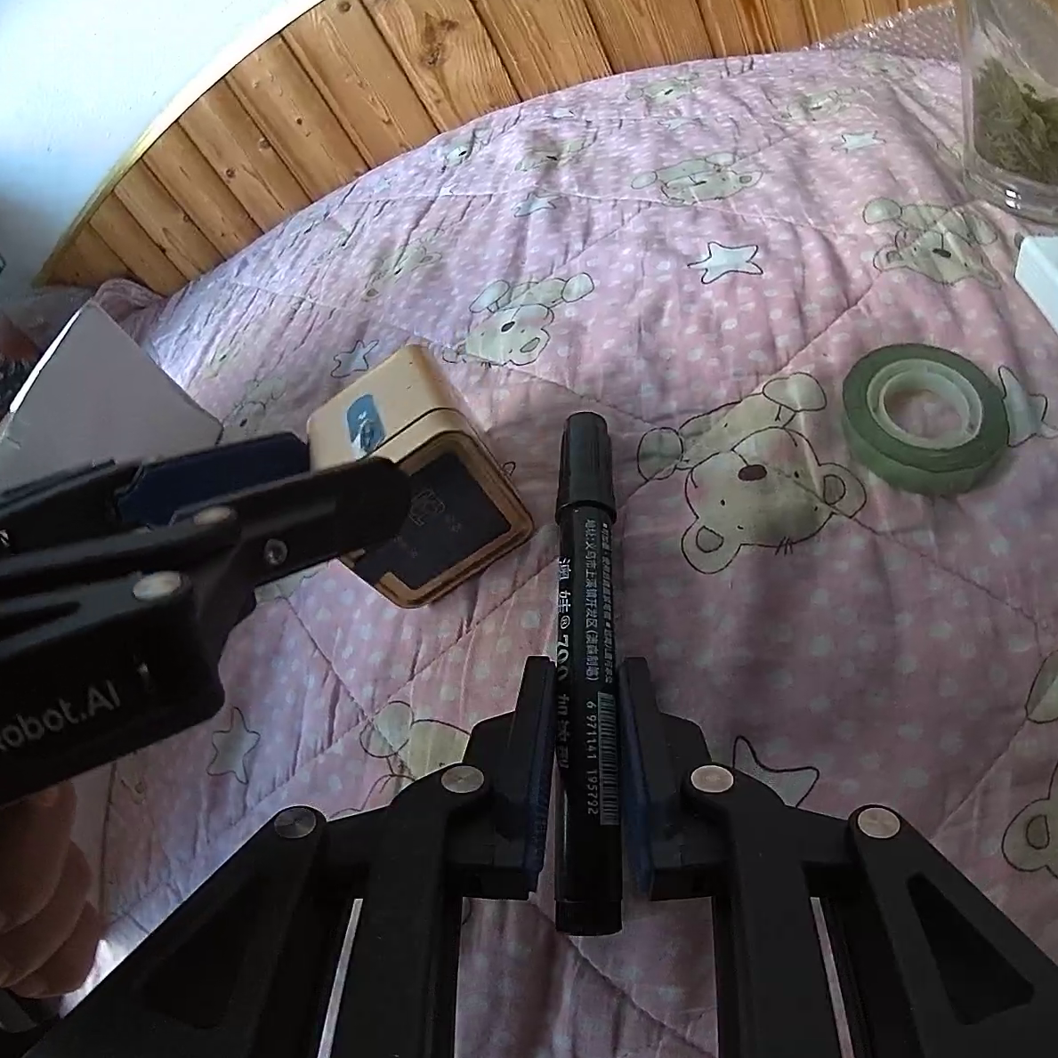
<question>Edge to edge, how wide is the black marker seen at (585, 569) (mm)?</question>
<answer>About 13 mm.</answer>
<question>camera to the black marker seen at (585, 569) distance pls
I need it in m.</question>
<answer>About 0.129 m.</answer>
